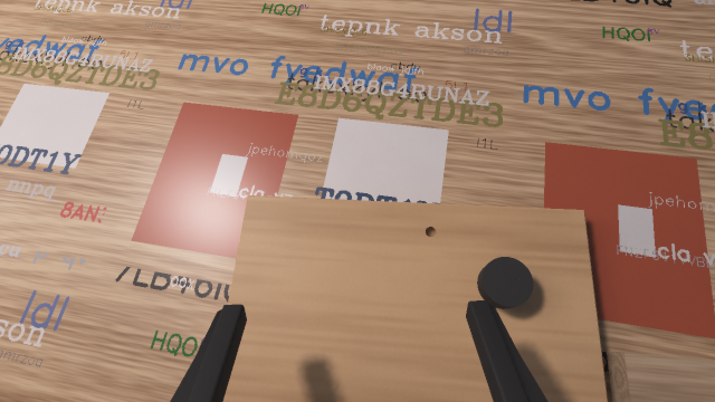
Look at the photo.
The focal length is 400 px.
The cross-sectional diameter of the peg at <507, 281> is 1.8 cm.
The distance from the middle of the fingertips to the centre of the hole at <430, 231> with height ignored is 4.3 cm.
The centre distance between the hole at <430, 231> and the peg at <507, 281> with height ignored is 3.3 cm.
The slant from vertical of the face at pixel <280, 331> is 90°.
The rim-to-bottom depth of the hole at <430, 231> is 0.3 cm.
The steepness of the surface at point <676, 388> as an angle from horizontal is 0°.
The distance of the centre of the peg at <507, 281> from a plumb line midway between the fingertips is 5.4 cm.
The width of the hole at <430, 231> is 0.4 cm.
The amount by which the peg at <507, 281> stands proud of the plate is 0.9 cm.
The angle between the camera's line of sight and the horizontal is 69°.
